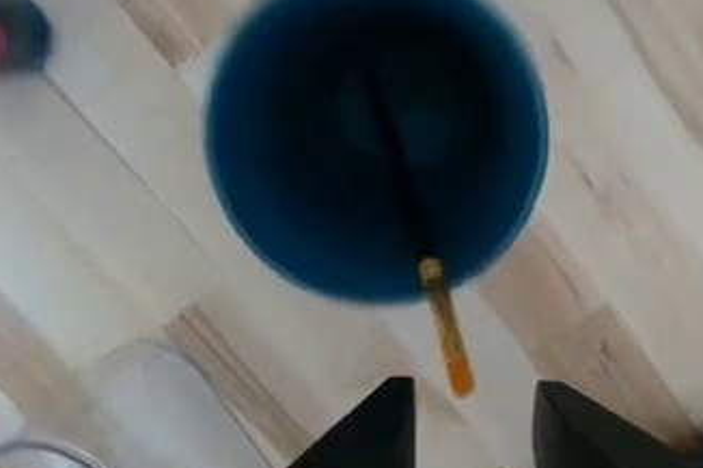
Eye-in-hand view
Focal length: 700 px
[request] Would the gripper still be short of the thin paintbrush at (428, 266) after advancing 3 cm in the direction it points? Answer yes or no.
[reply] yes
